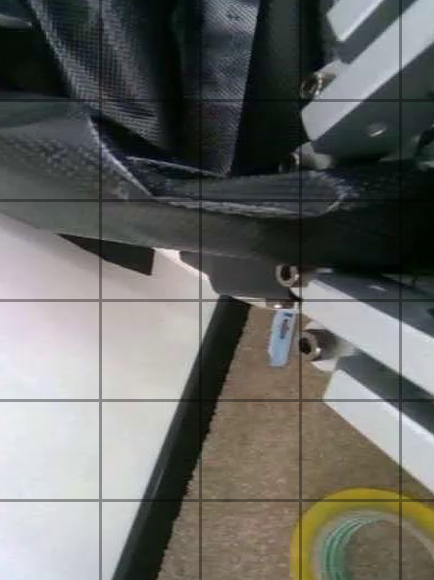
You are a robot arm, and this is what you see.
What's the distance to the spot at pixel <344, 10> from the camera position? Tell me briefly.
74 millimeters, roughly.
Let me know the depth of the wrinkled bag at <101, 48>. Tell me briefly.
136 millimeters or so.
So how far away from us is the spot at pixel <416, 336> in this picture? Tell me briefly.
Roughly 64 millimeters from the viewpoint.
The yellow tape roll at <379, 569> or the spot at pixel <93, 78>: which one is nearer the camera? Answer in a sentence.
The nearer one is the spot at pixel <93, 78>.
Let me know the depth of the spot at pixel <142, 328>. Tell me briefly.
432 millimeters.
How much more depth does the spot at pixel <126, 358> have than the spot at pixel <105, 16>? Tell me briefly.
281 millimeters behind.
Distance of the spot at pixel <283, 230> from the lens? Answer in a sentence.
It's roughly 89 millimeters from the lens.
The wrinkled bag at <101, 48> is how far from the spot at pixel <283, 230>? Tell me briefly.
Roughly 105 millimeters in a straight line.
